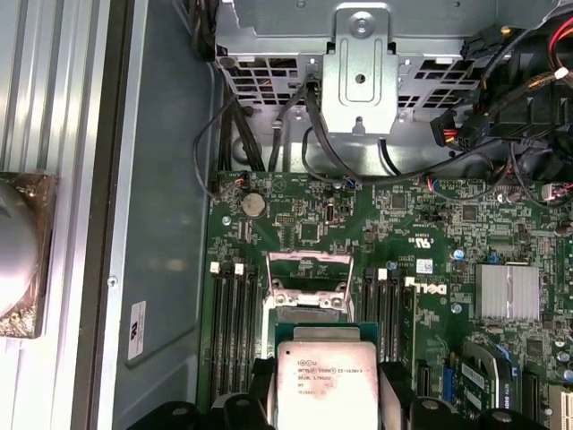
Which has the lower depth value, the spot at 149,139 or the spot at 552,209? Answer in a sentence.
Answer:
Of the spot at 552,209 and the spot at 149,139, the one nearer the lens is the spot at 149,139.
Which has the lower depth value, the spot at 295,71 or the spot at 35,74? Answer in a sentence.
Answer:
Of the spot at 35,74 and the spot at 295,71, the one nearer the lens is the spot at 295,71.
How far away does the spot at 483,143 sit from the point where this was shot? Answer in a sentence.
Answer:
From the lens, the spot at 483,143 is about 27.4 centimetres away.
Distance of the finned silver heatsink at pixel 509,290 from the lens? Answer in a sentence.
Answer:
From the lens, the finned silver heatsink at pixel 509,290 is about 27.5 centimetres away.
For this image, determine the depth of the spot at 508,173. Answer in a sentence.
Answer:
The distance from the camera to the spot at 508,173 comes out to 28.8 centimetres.
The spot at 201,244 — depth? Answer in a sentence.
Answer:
Measured from the camera, the spot at 201,244 is 30.1 centimetres away.
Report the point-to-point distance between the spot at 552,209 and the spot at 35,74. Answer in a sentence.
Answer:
The segment joining the spot at 552,209 and the spot at 35,74 has a length of 50.5 centimetres.
